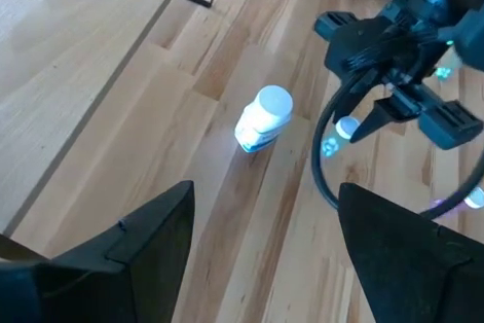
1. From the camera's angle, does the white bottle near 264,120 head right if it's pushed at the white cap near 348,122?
Yes.
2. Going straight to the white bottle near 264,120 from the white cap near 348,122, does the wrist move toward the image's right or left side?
Left.
